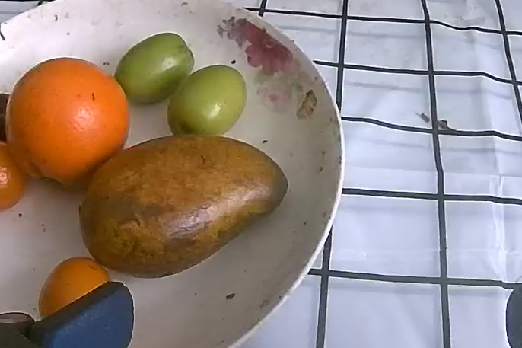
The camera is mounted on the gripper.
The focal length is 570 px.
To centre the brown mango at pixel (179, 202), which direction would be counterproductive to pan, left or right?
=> right
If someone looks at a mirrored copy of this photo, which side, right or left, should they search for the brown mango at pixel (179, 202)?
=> right
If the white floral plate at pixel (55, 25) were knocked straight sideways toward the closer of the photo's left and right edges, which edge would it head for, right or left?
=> left
